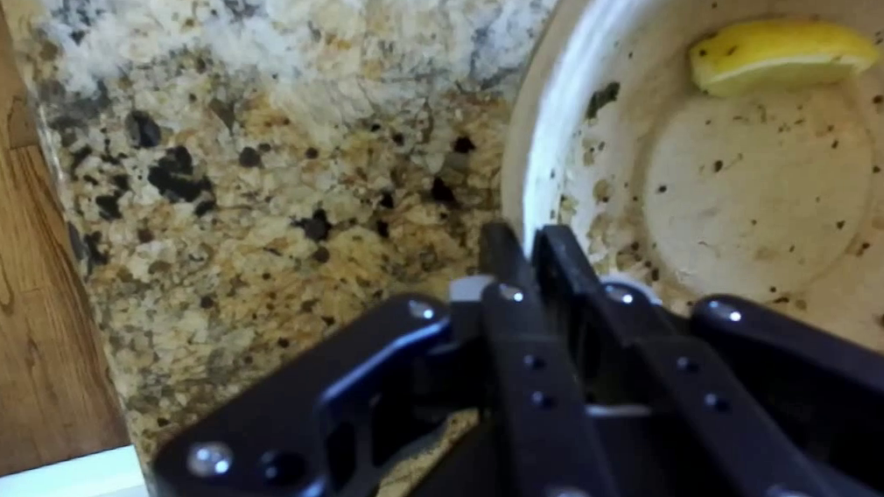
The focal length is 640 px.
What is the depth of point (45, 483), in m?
1.168
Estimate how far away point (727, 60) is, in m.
0.196
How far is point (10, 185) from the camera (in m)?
1.127
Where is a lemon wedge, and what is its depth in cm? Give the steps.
Position in the image: (782, 59)
Edges: (690, 66), (871, 39)
Apparent span = √((871 − 690)² + (66 − 39)²) = 183 px
Actual span ≈ 5.6 cm
Depth = focal length × actual span / apparent span = 640 × 5.6 / 183 = 19.6 cm
